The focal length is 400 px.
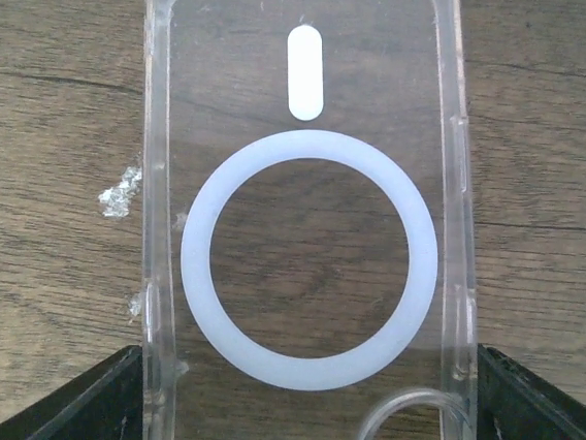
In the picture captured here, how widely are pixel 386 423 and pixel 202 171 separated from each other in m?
0.077

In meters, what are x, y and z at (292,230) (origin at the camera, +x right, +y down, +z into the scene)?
(0.000, 0.003, 0.101)

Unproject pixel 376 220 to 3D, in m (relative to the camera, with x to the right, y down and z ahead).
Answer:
(0.021, 0.000, 0.101)

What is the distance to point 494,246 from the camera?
0.328ft

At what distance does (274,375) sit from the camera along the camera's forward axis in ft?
0.310

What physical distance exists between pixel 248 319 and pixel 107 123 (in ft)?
0.202

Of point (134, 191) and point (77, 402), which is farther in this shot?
point (134, 191)

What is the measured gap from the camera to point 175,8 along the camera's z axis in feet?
0.349

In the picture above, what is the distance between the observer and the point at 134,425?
78 millimetres

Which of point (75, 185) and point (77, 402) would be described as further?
point (75, 185)

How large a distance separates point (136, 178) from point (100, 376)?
49 mm

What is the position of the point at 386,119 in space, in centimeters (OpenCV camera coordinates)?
(2.4, -2.6, 10.3)

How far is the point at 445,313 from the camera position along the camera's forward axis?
98 millimetres

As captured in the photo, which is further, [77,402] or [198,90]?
[198,90]

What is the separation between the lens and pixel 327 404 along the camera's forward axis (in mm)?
97

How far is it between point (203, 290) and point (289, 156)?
0.039 m

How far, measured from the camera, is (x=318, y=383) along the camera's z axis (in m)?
0.094

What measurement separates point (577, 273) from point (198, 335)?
97 mm

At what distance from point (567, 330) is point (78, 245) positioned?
12.5cm

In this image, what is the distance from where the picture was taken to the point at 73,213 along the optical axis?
10.2cm

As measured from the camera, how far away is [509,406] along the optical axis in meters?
0.068
